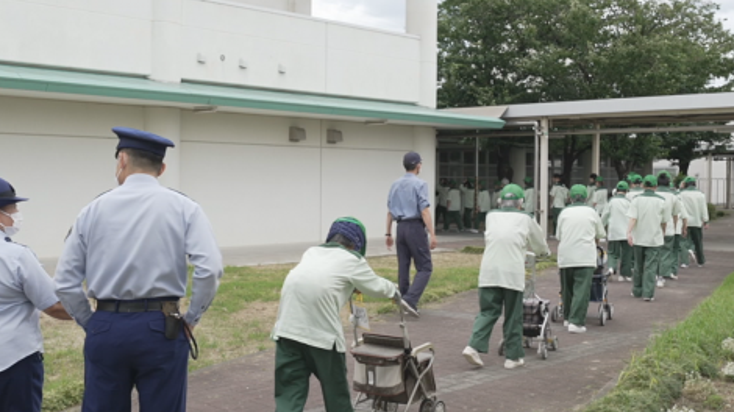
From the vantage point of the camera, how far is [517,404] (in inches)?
280

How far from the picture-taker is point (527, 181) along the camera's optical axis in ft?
92.2

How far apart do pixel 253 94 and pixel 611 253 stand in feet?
26.0

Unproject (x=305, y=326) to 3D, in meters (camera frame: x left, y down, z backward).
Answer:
(0.38, 0.75, -5.46)

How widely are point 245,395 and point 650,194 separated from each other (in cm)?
784

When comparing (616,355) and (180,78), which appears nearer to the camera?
(616,355)

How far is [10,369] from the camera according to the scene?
15.5 feet

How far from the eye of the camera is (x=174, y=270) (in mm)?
4506

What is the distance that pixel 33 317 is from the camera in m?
4.86

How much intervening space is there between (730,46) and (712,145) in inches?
276

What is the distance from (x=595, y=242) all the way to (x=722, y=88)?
27.9m

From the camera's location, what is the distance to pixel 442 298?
12985mm

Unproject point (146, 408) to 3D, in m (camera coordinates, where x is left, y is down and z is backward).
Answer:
(1.11, 1.02, -4.47)

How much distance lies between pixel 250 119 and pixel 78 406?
12126 millimetres

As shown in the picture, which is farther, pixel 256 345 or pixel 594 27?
pixel 594 27

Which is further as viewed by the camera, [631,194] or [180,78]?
[180,78]

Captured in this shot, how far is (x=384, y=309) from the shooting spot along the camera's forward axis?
1184 cm

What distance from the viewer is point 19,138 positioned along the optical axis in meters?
15.4

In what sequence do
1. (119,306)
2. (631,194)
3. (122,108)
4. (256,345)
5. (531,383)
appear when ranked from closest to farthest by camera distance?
(119,306), (531,383), (256,345), (631,194), (122,108)

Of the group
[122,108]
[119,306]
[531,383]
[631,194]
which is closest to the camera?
[119,306]

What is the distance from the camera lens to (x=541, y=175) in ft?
70.5

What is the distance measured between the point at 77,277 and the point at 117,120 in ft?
41.9

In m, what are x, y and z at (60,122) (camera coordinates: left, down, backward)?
(5.46, -1.50, -15.95)
